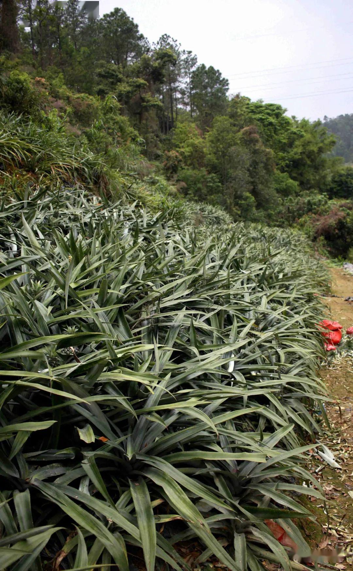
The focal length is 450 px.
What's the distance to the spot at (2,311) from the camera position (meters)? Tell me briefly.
2.23m.
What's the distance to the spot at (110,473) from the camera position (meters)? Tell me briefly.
1.98m.
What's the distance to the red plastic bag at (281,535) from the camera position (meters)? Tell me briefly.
2.03m.
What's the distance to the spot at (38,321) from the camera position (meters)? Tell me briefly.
2.25m.
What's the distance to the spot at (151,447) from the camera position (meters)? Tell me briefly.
1.97m.
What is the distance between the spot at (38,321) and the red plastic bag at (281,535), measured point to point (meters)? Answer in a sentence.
It comes to 1.53m.
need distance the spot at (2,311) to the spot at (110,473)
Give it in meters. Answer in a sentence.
It comes to 0.94m.
